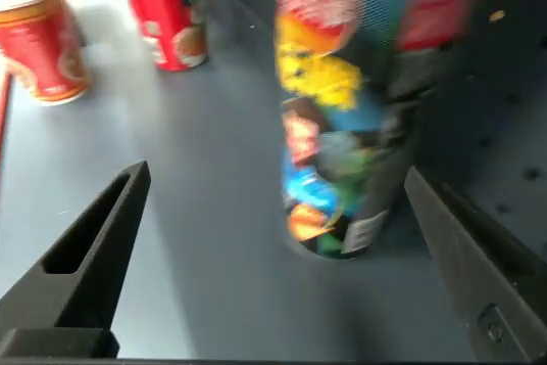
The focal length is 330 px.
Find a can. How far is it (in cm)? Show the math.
Pixel: (170, 19)
Endpoints: (141, 35), (204, 35)
Size in pixels = 204 - 141 = 63 px
True size ≈ 7.1 cm
Distance = focal length · true size / size in pixels = 330 · 7.1 / 63 = 37.2 cm
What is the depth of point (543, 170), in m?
0.149
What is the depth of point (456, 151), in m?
0.185
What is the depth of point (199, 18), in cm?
37.2
